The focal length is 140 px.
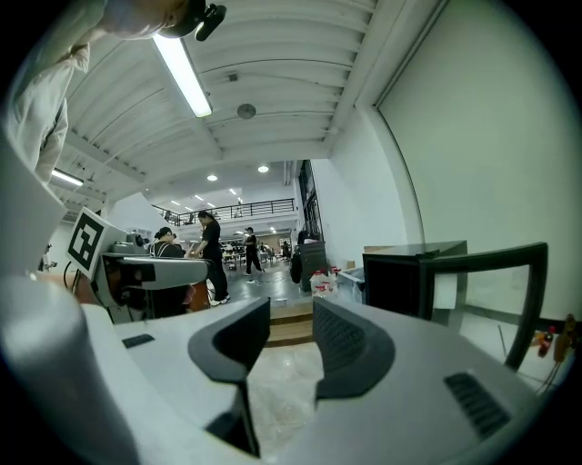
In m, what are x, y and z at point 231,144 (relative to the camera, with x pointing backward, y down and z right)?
(-1.963, -1.408, -0.981)

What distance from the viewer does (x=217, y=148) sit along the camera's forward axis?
6.222ft

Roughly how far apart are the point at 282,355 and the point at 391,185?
6.405 ft

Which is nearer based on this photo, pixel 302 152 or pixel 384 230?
pixel 384 230

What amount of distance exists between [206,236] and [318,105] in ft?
8.336

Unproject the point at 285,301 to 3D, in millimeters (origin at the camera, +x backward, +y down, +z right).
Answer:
(-1990, 1139, -69)

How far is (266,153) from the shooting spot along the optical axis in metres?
2.141

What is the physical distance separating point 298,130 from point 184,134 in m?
1.761

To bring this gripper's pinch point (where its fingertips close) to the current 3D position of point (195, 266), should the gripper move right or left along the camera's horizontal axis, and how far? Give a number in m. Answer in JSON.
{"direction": "left", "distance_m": 0.085}

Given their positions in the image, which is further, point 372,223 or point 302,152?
point 302,152

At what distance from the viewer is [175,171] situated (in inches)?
78.05

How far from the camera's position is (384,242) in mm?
1249

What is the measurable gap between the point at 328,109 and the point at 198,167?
229.7 cm

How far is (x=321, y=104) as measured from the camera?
144.0 cm

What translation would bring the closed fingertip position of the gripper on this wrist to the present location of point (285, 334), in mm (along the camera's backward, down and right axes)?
(-1239, 1161, -54)

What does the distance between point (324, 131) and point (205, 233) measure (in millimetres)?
2517

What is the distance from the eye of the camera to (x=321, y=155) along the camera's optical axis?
226.0cm

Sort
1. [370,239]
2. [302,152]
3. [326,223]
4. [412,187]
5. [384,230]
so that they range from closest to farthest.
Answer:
[412,187]
[384,230]
[370,239]
[302,152]
[326,223]

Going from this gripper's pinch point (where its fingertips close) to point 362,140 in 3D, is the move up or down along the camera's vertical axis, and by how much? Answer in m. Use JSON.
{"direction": "up", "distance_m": 1.094}

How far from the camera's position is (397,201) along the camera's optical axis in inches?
39.64

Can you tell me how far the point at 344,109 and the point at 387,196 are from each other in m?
1.289

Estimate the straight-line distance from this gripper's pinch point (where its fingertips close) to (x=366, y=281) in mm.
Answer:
688

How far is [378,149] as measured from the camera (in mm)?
1105

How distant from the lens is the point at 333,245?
9.028ft

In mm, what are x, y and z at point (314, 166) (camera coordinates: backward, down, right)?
(-3322, -1620, 612)

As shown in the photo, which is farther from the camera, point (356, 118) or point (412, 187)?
point (356, 118)

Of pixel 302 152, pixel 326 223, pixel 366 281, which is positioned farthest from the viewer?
pixel 326 223
